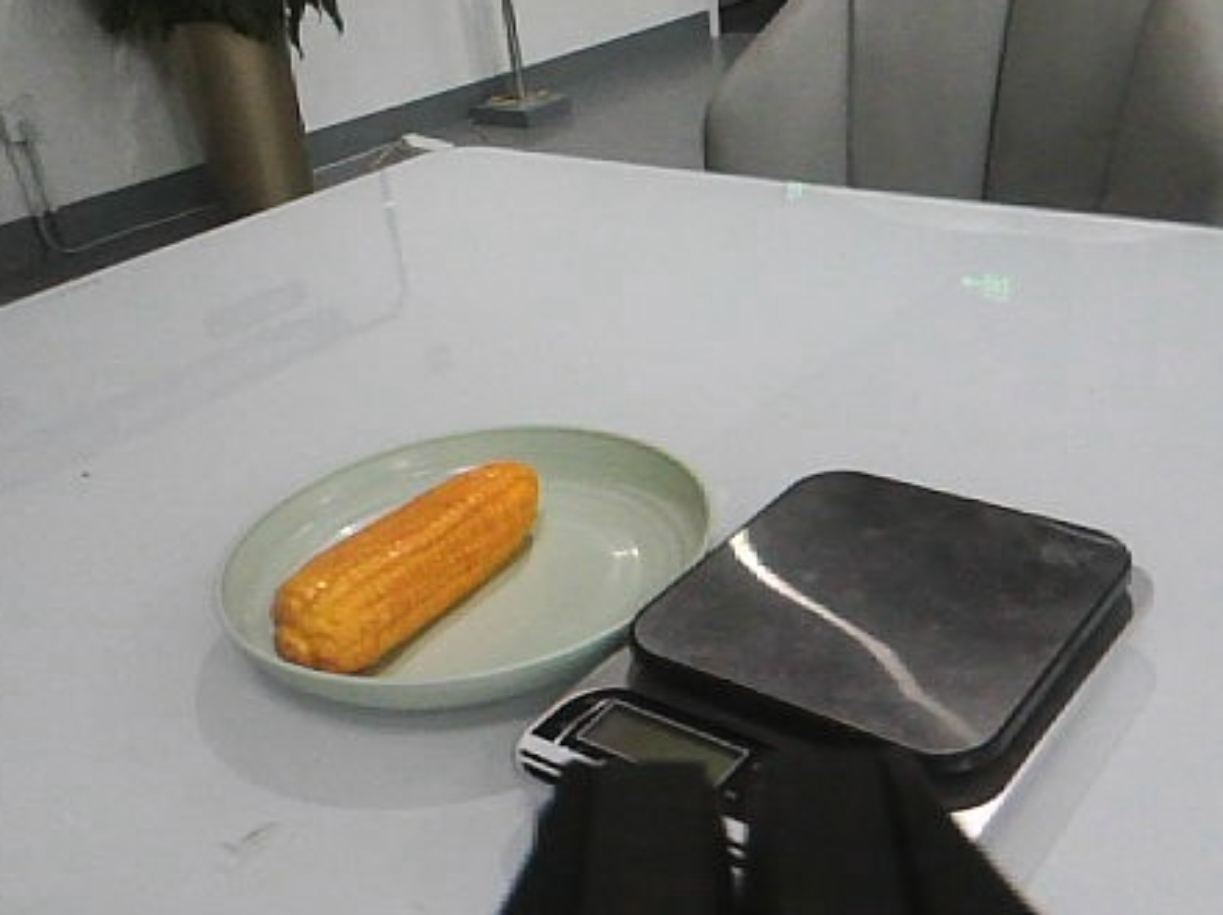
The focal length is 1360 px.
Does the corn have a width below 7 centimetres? Yes
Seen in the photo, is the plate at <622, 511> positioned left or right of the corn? right
